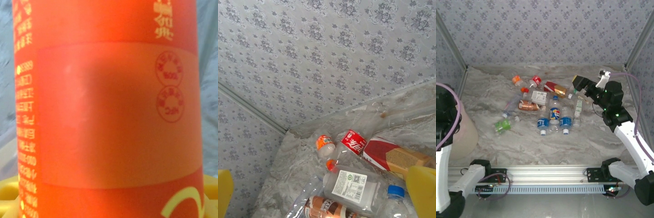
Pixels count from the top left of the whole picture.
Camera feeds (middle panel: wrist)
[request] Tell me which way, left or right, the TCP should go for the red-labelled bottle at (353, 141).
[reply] right
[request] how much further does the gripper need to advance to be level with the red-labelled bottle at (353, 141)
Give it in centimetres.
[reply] 32.7
